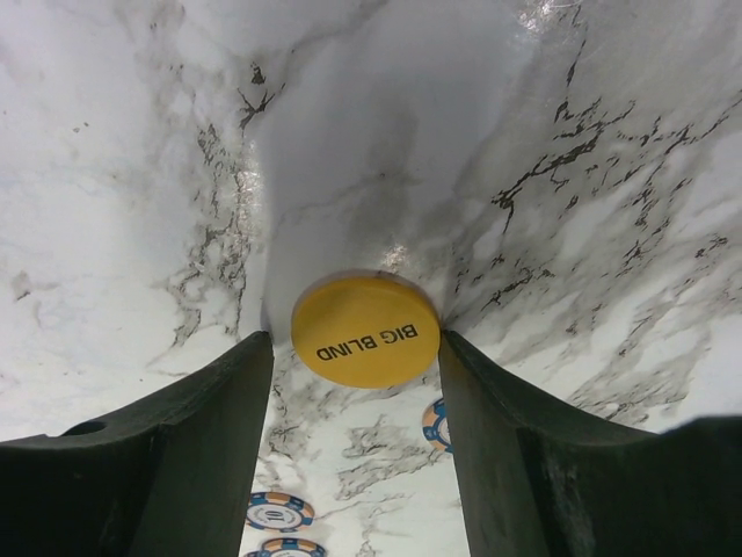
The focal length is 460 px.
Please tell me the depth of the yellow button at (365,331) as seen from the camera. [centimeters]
14.2 centimeters

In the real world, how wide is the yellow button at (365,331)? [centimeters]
4.6 centimeters

